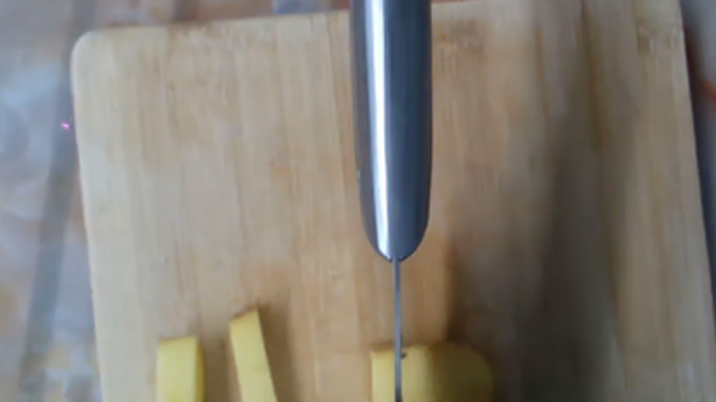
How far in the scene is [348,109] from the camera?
305mm

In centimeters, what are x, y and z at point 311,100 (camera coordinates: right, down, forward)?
(-1.8, -3.8, 30.5)

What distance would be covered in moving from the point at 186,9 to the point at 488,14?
121mm

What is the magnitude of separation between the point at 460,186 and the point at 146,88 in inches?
4.89

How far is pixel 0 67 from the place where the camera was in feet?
1.069

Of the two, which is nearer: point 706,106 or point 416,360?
point 416,360

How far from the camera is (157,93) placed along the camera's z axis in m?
0.305

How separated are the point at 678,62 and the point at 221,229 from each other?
187 millimetres

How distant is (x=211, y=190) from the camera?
0.304 m

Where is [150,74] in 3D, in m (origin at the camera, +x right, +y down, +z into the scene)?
(-0.078, -0.047, 0.305)

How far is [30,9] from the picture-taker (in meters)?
0.326

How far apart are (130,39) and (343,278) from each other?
120 millimetres

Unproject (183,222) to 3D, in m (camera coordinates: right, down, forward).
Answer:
(-0.065, 0.008, 0.304)

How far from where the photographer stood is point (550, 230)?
0.302 metres

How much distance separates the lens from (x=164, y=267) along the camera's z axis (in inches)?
11.95

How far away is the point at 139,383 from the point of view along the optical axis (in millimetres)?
303

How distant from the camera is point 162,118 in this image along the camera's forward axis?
0.304 meters

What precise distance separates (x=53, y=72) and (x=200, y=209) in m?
0.085

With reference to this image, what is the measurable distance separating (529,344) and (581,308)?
2.5 centimetres
